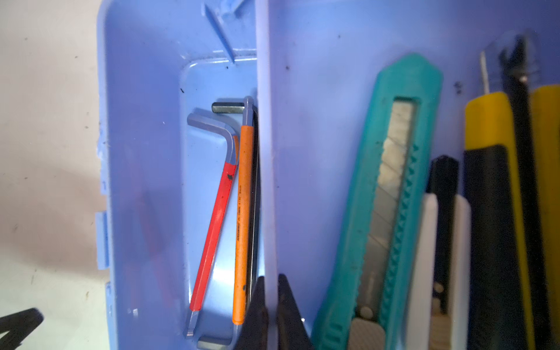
Work out how far left or right the red hex key at [212, 236] is from the claw.
Probably 4.6 cm to the left.
Which way should you move, and how far in each direction, so you point directly at the blue tray at [268, 152]?
Just 0.1 cm to the right and 5.9 cm up.
What's the approach-axis offset to the orange hex key at [242, 227] from the fingertips?
The orange hex key at [242, 227] is 6.0 cm ahead.
Operator check: the orange hex key at [242, 227] left or right of TCP?
Confirmed: left.
Ignoring left-right and up-down, how far ahead of the fingers along the gripper's axis is the red hex key at [212, 236]?
Something like 6.7 cm.
